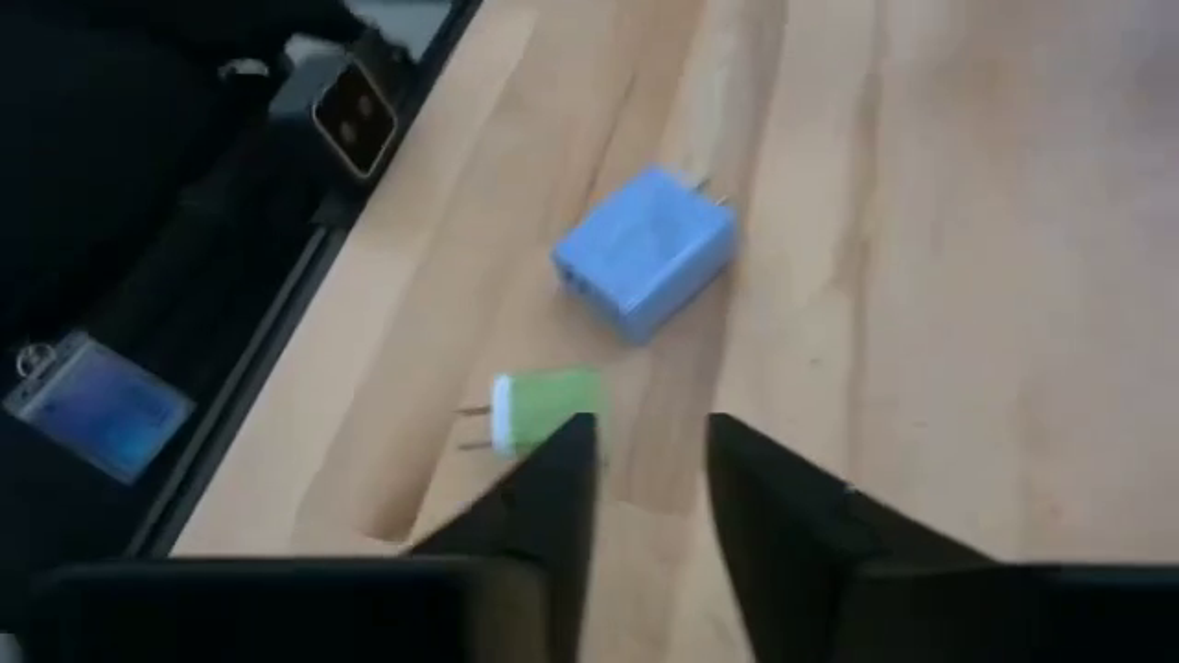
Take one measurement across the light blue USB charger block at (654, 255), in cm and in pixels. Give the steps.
Actual size ≈ 4.8 cm
Edge pixels: (602, 202), (693, 294)
Apparent size = sqrt((693 - 602)^2 + (294 - 202)^2) = 129 px
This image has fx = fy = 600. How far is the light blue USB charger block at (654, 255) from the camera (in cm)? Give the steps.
Depth = focal length * actual size / apparent size = 600 * 4.8 / 129 = 22.3 cm
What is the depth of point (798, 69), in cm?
28.5
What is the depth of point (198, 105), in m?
0.50
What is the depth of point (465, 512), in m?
0.07
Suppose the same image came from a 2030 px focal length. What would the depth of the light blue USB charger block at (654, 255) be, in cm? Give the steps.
Depth = focal length * actual size / apparent size = 2030 * 4.8 / 129 = 75.5 cm
